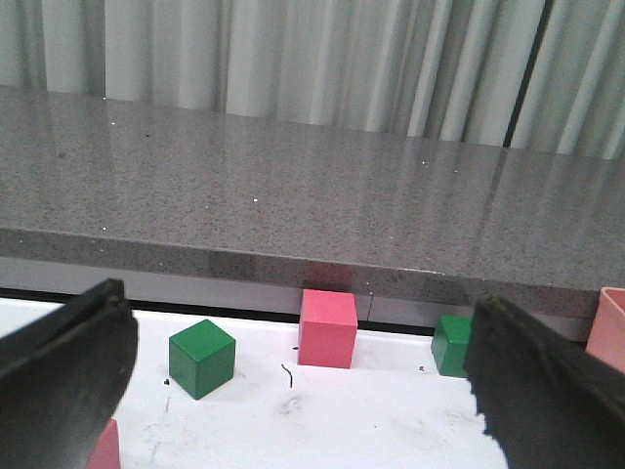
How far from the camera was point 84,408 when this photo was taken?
8.3 cm

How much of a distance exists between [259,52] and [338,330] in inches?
29.44

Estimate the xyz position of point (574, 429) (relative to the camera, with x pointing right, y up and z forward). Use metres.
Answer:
(0.040, -0.033, 0.073)

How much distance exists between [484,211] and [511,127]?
50.0 cm

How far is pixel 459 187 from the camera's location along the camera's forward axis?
0.85 meters

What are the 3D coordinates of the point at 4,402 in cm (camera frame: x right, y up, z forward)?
(-4.1, -2.5, 6.4)

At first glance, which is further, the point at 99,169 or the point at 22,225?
the point at 99,169

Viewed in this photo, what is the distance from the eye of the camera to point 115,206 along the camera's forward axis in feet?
2.02

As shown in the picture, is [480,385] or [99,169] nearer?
[480,385]

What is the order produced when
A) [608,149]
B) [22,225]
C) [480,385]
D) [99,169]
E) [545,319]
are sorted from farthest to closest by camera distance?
[608,149] → [99,169] → [545,319] → [22,225] → [480,385]

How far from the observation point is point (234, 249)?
21.79 inches

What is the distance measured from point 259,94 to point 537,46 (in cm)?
63.7

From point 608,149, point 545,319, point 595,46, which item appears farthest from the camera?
point 608,149

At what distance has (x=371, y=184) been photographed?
801mm

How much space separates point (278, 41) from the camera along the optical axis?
108.0 centimetres

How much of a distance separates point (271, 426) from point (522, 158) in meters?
0.85

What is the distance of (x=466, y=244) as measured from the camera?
2.095 feet

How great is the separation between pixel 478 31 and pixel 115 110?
79.7 cm

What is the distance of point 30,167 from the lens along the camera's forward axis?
69.4 cm

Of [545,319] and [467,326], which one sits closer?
[467,326]

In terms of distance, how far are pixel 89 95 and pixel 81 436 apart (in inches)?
46.89

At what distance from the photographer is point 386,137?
1095 millimetres

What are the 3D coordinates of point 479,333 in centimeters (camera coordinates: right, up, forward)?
(3.4, -2.5, 9.8)
